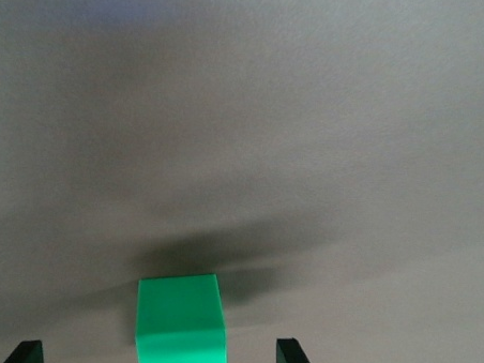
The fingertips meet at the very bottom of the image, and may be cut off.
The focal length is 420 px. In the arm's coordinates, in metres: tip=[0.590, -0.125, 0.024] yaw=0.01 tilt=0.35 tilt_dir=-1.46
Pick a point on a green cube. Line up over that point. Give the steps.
Green cube: at (182, 337)
Spot straight below the gripper: (160, 347)
Offset right in the picture ≈ 0.009 m
Offset up in the picture ≈ 0.008 m
Picture right, in the arm's axes = (cos(yaw), sin(yaw)) = (cos(0.01), sin(0.01)) = (1.000, 0.010)
Picture up, in the arm's axes = (-sin(yaw), cos(yaw)) = (-0.010, 1.000)
Move = offset right × picture right + offset up × picture up = 0.009 × (1.000, 0.010) + 0.008 × (-0.010, 1.000) = (0.009, 0.008) m
Goal = tip + move = (0.590, -0.125) + (0.009, 0.008) = (0.599, -0.117) m
Distance to move = √(0.009² + 0.008²) = 0.012 m
Lined up before the move (within 0.02 m)? 0.012 < 0.02, so yes
